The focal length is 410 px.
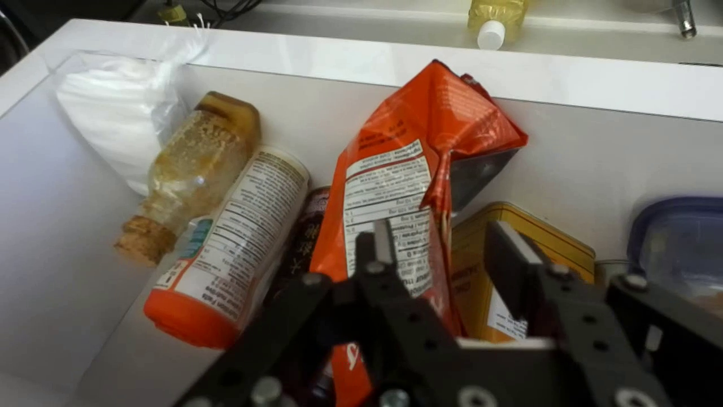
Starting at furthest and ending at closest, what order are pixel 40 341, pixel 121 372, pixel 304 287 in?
pixel 121 372
pixel 40 341
pixel 304 287

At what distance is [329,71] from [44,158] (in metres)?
0.221

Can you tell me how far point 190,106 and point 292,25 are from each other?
0.438 metres

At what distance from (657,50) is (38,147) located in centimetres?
65.7

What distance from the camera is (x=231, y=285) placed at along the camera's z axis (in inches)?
10.44

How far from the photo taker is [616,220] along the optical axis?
0.256 metres

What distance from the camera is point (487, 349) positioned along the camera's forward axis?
3.83 inches

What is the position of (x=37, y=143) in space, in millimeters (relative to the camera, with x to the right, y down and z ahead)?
(-230, -43, 294)

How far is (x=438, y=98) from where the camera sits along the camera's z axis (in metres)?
0.202

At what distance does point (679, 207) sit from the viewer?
22.5 centimetres

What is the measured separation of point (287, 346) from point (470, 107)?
0.491 feet

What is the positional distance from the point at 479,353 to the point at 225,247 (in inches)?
8.37

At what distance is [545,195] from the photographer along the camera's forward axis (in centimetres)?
25.9

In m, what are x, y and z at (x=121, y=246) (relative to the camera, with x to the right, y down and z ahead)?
(-0.137, 0.024, 0.236)

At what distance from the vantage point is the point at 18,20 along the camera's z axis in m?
0.328

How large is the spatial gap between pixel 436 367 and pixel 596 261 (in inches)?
10.11

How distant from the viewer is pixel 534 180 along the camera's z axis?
0.253 m

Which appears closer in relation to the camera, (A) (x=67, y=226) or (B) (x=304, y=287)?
(B) (x=304, y=287)

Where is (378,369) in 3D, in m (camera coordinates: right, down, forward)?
(0.004, 0.044, 0.111)

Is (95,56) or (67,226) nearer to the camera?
(95,56)

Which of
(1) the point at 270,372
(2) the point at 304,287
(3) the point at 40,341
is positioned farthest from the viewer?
(3) the point at 40,341

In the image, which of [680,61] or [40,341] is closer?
[40,341]

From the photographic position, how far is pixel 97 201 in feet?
1.131
